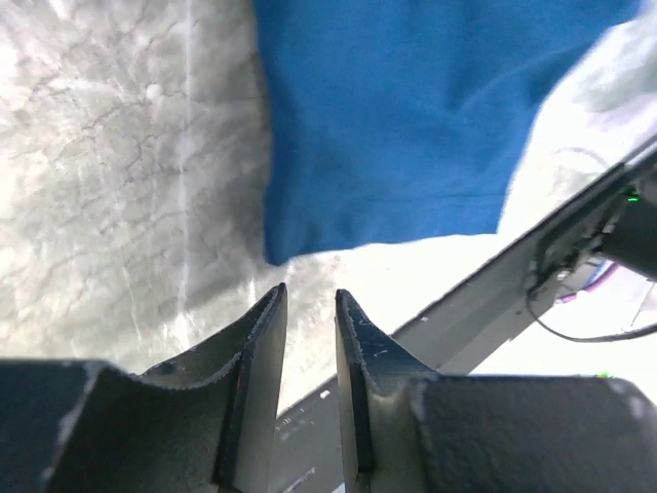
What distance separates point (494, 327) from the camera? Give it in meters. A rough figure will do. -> About 0.33 meters.
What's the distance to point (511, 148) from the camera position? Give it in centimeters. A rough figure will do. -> It's roughly 21 centimeters from the lens.
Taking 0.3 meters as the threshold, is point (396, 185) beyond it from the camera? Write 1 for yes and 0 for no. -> 0
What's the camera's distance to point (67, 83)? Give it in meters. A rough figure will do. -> The camera is 0.10 meters from point (67, 83).
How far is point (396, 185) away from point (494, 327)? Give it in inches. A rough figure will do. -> About 8 inches apart.
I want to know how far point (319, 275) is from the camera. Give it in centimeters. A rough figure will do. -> The camera is 18 centimeters from point (319, 275).
